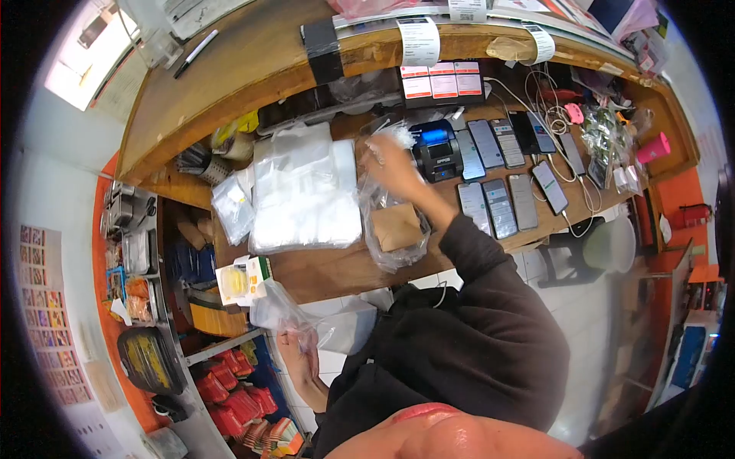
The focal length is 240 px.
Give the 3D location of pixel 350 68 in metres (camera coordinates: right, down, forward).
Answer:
(-0.036, -0.240, 0.306)

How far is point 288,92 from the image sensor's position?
0.32 metres

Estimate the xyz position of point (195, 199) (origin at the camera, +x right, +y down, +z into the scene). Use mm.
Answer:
(-595, -80, 621)

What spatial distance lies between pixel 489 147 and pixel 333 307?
24.71 inches

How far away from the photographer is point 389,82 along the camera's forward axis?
65.0 cm

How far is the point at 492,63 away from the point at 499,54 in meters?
0.54

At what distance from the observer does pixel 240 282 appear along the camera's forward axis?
536 mm

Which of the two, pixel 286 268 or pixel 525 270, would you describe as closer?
pixel 286 268

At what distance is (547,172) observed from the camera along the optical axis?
58.7 centimetres

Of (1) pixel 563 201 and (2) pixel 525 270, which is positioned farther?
(2) pixel 525 270

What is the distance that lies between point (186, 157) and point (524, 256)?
68.80 inches

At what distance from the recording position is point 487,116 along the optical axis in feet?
2.10

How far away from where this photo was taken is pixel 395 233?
1.769 feet

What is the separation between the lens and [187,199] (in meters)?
0.58

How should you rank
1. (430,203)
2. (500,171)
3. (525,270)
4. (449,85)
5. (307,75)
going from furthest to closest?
(525,270)
(500,171)
(449,85)
(430,203)
(307,75)

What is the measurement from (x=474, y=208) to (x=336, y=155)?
40.8 centimetres

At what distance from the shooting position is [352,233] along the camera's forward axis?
0.62 metres

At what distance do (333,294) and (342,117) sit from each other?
1.736ft

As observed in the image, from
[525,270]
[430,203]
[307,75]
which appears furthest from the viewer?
[525,270]

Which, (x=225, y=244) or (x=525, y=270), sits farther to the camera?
(x=525, y=270)

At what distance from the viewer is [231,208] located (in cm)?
63.3

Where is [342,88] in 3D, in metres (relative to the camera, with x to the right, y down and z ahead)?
(-0.092, -0.398, 0.608)

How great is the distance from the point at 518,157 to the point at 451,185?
0.26m
